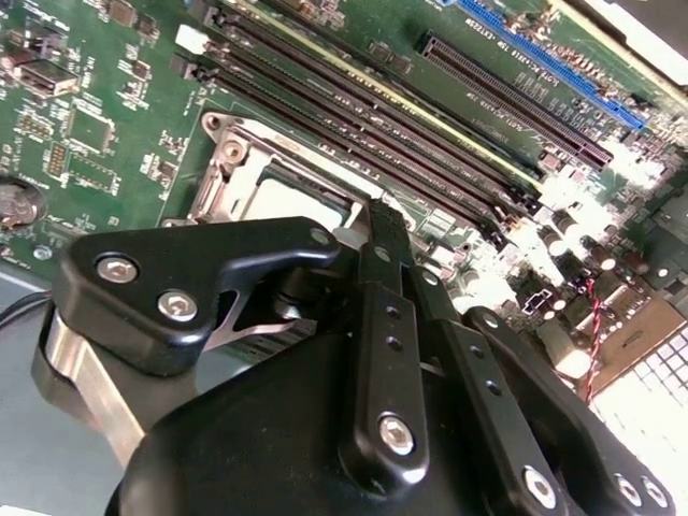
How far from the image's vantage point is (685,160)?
17.9 cm

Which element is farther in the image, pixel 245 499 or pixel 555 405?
pixel 555 405

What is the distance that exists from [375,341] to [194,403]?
0.113 ft

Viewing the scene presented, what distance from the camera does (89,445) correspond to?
172 millimetres

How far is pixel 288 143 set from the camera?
0.176 metres

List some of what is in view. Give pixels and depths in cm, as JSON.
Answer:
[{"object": "cpu", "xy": [296, 199], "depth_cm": 18.1}]

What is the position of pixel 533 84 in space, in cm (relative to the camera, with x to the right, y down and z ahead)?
(7.4, -6.7, 16.4)

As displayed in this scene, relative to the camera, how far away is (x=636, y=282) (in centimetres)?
20.1

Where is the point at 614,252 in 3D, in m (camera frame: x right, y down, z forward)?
(0.130, -0.002, 0.202)

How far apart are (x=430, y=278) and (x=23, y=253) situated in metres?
0.204

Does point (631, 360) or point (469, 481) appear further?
point (631, 360)

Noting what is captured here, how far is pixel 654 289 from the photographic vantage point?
0.197 meters

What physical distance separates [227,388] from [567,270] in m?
0.183

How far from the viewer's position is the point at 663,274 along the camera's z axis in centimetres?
19.5

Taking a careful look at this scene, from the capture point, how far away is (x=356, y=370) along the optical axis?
0.075 m

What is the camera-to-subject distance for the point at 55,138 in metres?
0.180

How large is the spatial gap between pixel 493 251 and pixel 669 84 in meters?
0.112

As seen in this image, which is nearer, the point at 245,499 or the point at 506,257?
the point at 245,499
